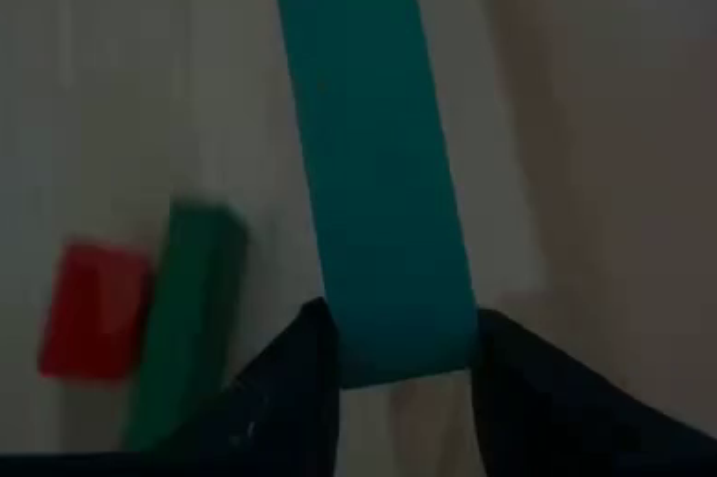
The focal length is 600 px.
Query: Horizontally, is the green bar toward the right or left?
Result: Left.
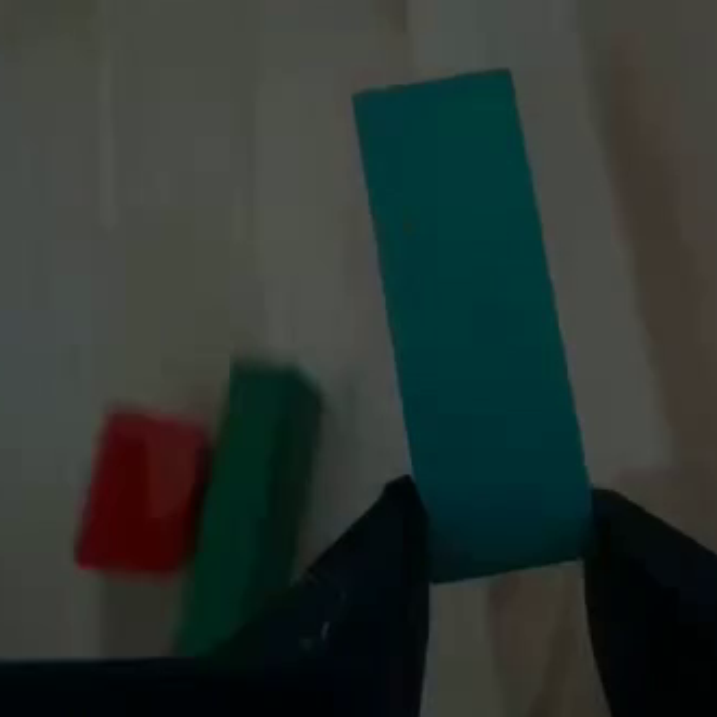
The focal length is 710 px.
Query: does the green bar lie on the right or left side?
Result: Left.
